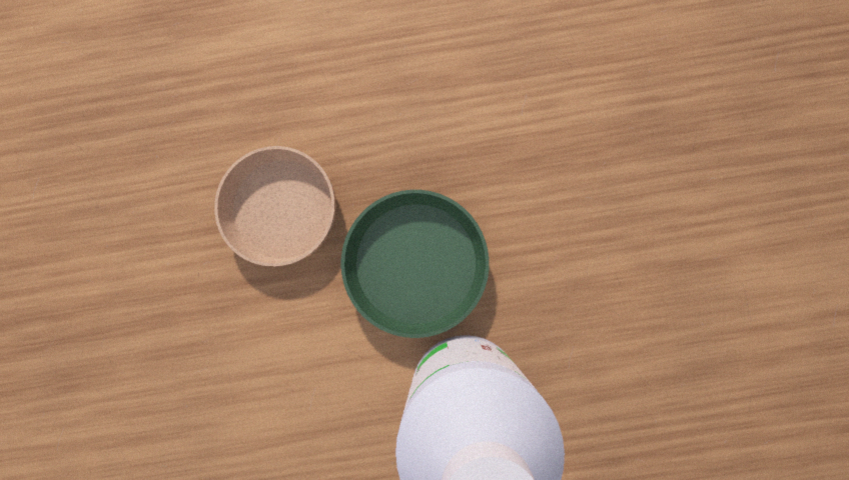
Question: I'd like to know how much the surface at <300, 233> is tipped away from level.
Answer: ~0°

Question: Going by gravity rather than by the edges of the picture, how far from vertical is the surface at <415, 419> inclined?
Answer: ~34°

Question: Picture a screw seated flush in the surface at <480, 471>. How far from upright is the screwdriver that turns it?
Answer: ~0°

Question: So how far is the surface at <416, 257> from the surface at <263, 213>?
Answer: ~3.9 inches

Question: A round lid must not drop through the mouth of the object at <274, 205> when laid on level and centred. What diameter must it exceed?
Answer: ~2.7 inches

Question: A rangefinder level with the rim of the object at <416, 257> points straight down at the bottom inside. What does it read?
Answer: ~0.5 inches

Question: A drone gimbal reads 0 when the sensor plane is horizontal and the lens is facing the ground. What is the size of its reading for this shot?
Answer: ~5°

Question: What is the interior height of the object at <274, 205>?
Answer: ~0.6 inches

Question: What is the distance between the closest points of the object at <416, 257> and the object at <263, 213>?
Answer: ~0.4 inches

